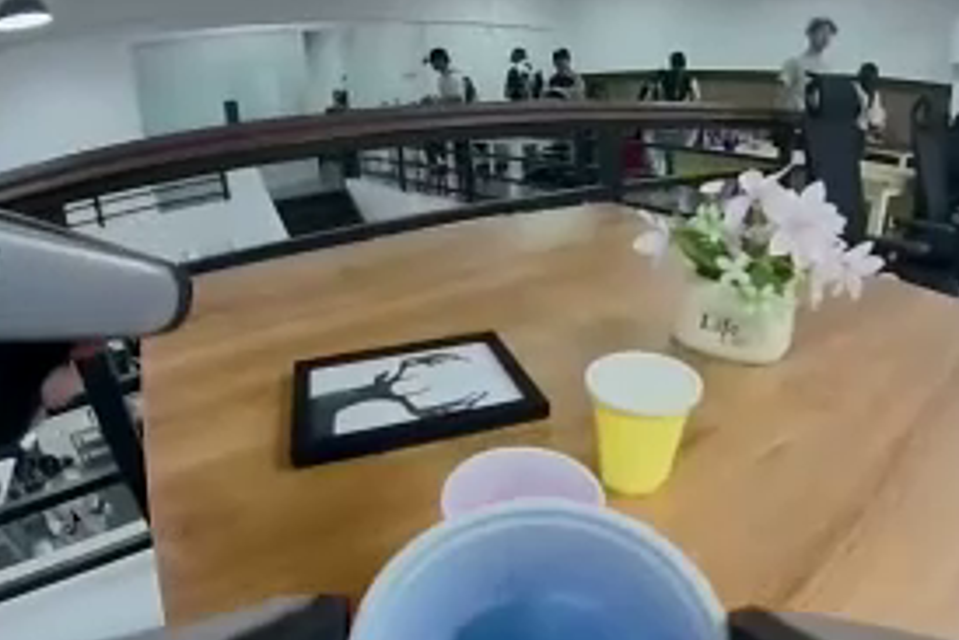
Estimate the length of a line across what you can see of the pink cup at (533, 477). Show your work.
True span ≈ 7.3 cm
Endpoints: (443, 486), (593, 472)
Apparent span = √((593 - 443)² + (486 - 472)²) = 151 px
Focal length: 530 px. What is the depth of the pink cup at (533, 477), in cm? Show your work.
Depth = focal length × true span / apparent span = 530 × 7.3 / 151 = 25.6 cm
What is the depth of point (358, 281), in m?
0.73
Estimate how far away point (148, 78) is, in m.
4.12
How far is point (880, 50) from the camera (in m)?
4.25
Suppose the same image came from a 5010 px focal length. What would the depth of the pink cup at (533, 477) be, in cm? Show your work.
Depth = focal length × true span / apparent span = 5010 × 7.3 / 151 = 242.2 cm
